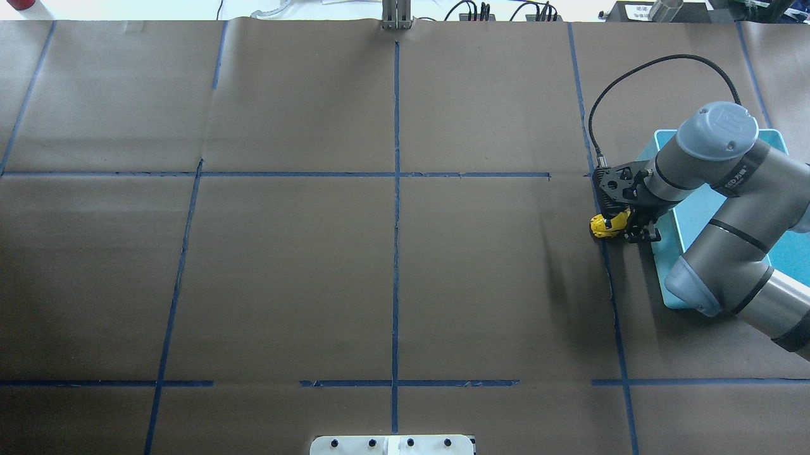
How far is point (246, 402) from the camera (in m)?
0.74
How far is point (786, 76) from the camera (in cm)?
99.2
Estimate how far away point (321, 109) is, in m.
0.95
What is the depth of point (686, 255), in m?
0.59
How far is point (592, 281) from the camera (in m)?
0.82
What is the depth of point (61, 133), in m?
0.93
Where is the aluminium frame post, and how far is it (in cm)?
(396, 14), 99.2 cm
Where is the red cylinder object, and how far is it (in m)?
(17, 4), 1.172 m
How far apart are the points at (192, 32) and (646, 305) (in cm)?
112.8
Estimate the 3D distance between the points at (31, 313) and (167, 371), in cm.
27.6
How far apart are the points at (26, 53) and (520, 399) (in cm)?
126.9
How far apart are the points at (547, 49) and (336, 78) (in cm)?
48.9
